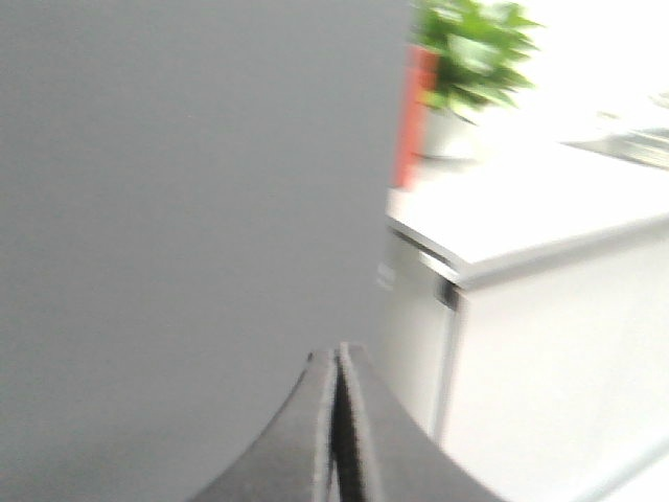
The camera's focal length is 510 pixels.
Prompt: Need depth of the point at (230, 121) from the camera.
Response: That's 0.381m.

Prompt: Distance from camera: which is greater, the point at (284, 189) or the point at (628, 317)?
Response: The point at (628, 317) is further.

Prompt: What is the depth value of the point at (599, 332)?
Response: The point at (599, 332) sits about 1.047m away.

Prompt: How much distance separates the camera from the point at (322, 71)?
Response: 0.409m, roughly.

